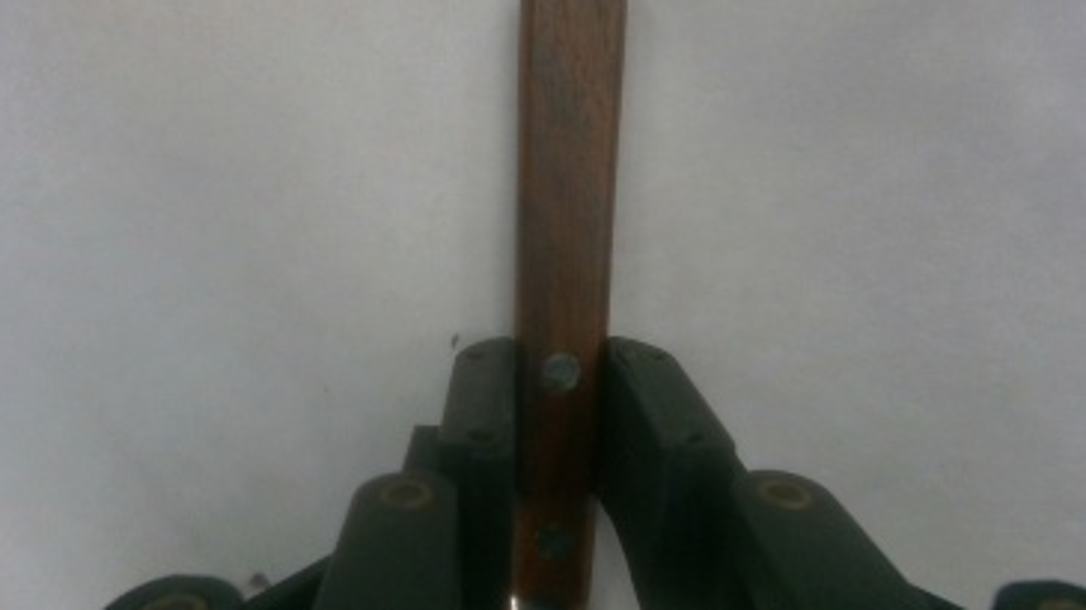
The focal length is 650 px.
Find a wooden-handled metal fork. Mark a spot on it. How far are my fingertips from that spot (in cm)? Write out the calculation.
Where the fingertips would meet: at (553, 383), depth ≈ 11.2 cm
Wooden-handled metal fork: at (572, 212), depth ≈ 8.4 cm
Ahead = object depth − fingertip depth = 8.4 − 11.2 = -2.8 cm
Right of the fingertips ≈ 0.0 cm
Down from the fingertips ≈ -2.4 cm
Straight-line distance = √(ahead² + right² + down²) = √((-2.8)² + 0.0² + (-2.4)²) = 3.7 cm
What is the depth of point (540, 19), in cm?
8.1
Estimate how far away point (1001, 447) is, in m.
0.111
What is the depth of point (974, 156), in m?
0.108
